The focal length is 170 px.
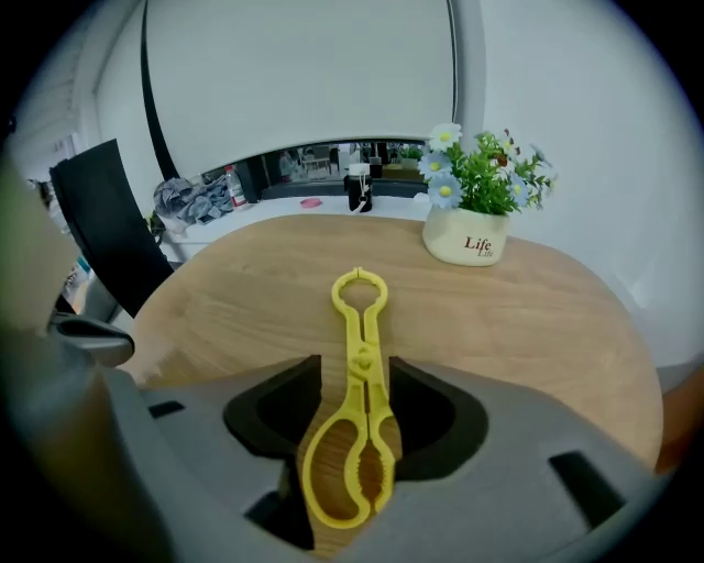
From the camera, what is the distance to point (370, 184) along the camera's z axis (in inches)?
19.41

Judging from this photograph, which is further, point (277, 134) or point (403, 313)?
point (277, 134)

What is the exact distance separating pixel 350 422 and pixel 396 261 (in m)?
0.19

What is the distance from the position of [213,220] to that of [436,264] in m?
0.98

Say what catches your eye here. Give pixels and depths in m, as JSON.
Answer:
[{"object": "white pot", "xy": [469, 244], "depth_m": 0.190}]

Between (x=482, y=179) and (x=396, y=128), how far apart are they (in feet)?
1.42

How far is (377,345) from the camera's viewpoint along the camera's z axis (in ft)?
0.43

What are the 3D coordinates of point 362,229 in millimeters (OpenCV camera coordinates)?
(16, -91, 306)

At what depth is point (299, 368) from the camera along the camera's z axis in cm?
7.7

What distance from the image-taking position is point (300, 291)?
0.19 m

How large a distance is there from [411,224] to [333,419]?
32.6 centimetres

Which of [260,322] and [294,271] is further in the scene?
[294,271]

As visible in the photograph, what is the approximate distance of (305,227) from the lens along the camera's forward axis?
32.8 centimetres

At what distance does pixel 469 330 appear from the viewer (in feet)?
0.47

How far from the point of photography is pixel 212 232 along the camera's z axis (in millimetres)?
596

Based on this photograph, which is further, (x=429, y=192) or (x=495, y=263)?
(x=495, y=263)

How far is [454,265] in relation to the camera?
0.710ft

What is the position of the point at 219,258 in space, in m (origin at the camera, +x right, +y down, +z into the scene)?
(-0.254, -0.035, 0.262)
